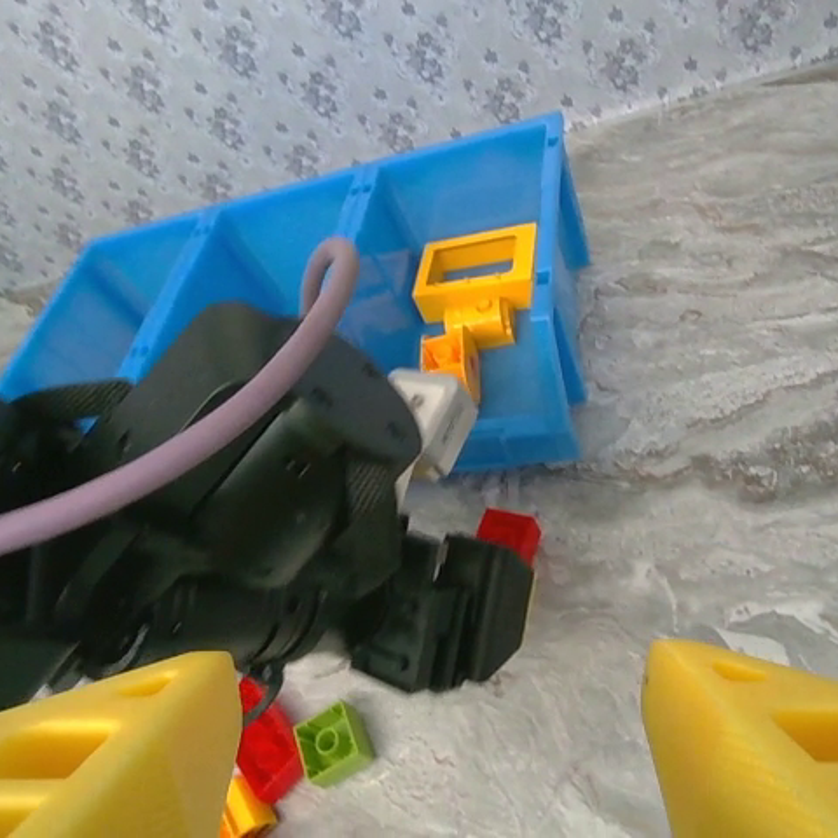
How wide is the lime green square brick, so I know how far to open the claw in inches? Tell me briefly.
Just about 1.4in.
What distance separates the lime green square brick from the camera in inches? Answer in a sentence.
I'd estimate 14.7in.
